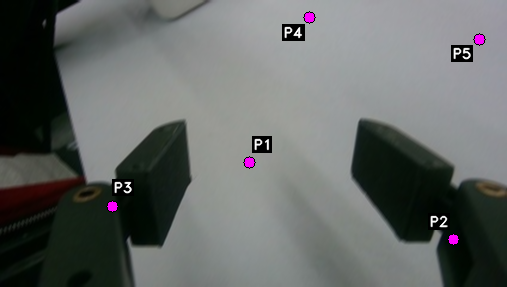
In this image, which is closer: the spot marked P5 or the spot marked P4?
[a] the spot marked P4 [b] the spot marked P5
b
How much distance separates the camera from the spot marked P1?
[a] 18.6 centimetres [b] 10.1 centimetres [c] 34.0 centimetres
a
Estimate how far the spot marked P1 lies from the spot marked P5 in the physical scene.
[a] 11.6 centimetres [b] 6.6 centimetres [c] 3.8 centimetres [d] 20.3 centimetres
d
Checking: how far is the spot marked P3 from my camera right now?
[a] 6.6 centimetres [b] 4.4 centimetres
a
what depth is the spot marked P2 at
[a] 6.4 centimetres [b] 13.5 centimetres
a
